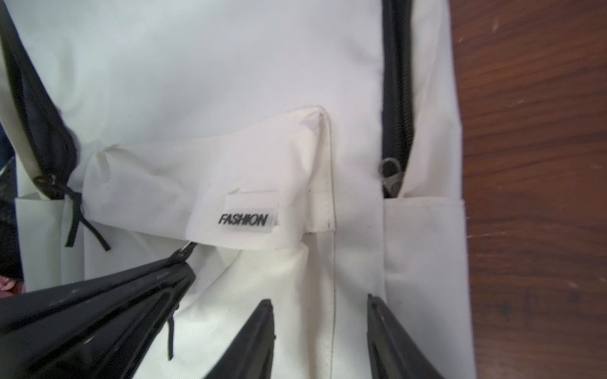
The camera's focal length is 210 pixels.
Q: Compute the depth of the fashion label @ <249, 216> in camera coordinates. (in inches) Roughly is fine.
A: The depth is 5 in.
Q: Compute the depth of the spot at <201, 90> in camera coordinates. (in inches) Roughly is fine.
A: The depth is 7 in.
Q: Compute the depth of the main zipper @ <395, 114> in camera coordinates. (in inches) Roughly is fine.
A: The depth is 4 in.
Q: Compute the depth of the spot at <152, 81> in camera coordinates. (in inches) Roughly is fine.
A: The depth is 8 in.
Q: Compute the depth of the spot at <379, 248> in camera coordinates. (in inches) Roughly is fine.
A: The depth is 5 in.
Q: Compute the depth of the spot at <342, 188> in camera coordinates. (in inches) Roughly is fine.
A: The depth is 5 in.
